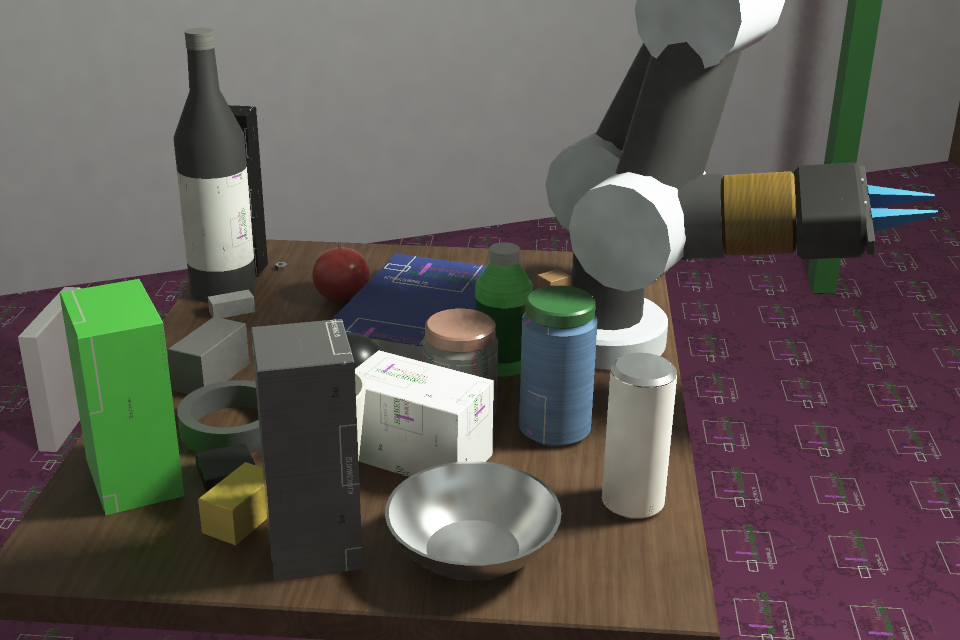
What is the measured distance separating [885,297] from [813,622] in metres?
1.56

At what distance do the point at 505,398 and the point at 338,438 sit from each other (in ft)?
1.06

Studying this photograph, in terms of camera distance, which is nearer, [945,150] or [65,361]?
[65,361]

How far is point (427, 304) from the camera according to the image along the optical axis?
4.237 feet

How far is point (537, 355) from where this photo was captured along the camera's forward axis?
1044 mm

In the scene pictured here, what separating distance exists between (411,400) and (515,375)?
22.3cm

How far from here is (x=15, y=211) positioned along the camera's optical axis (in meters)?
3.39

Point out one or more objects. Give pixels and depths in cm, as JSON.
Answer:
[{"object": "block", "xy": [231, 304], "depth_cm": 131.2}]

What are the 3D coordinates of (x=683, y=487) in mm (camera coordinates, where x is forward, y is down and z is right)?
(1030, 146, 177)

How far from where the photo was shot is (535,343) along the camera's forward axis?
3.415 feet

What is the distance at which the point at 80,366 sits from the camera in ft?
3.05

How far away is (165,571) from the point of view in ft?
3.02

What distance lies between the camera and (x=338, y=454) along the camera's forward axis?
872mm

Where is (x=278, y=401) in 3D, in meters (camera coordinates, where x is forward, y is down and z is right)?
(0.841, 0.058, -0.143)

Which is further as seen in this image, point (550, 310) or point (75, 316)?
point (550, 310)

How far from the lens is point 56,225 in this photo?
3.45 m

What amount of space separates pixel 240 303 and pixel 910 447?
1978mm

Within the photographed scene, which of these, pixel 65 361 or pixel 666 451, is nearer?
pixel 666 451
